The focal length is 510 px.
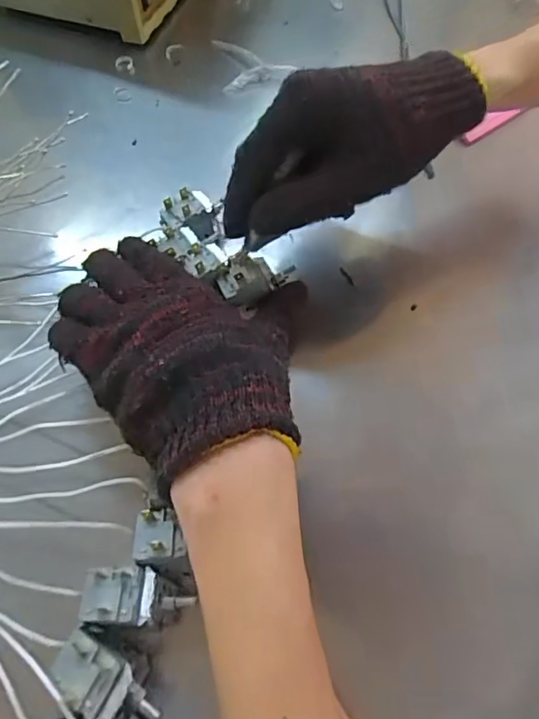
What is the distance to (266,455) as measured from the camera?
26.0cm

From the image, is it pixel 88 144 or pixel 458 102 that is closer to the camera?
pixel 458 102

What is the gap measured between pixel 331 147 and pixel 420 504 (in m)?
0.473

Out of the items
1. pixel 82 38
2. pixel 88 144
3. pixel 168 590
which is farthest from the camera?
pixel 82 38

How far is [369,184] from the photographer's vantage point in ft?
0.900

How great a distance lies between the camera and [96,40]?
49.1cm

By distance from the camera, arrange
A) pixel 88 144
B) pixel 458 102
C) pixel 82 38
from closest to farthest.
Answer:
pixel 458 102, pixel 88 144, pixel 82 38

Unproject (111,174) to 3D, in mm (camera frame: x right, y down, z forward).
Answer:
(-146, -171, 438)

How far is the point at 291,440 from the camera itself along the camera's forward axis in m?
0.267

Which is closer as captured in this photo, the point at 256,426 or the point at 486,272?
the point at 256,426

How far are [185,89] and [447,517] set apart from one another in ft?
1.738

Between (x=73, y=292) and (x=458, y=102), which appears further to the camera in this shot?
(x=73, y=292)

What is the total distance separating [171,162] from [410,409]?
422mm

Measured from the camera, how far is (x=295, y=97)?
262 millimetres

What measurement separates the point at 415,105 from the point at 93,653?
12.43 inches

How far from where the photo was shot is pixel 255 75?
46.0 cm

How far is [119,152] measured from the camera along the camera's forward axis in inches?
17.28

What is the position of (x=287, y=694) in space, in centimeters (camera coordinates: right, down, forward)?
(0.6, 12.5, 23.8)

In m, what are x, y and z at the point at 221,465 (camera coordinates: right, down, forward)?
(-0.023, 0.045, 0.256)

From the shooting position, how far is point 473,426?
2.039 ft

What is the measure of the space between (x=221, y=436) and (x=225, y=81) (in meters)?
0.382

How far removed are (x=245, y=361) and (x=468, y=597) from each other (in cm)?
39.9

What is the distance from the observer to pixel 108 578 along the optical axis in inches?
11.33
